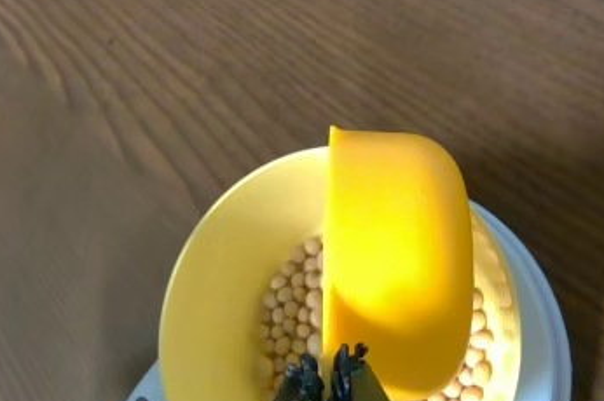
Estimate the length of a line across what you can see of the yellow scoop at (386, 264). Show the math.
Real size ≈ 3.0 cm
Endpoints: (325, 262), (471, 268)
Size in the image = √((471 − 325)² + (268 − 262)²) = 146 px
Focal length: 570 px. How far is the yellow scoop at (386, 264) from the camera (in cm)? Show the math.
Depth = focal length × real size ÷ size in the image = 570 × 3.0 ÷ 146 = 11.7 cm
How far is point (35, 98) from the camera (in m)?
0.401
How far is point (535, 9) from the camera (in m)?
0.266
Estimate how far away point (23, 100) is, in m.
0.406
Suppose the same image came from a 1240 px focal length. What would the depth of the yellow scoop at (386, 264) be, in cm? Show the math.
Depth = focal length × real size ÷ size in the image = 1240 × 3.0 ÷ 146 = 25.5 cm
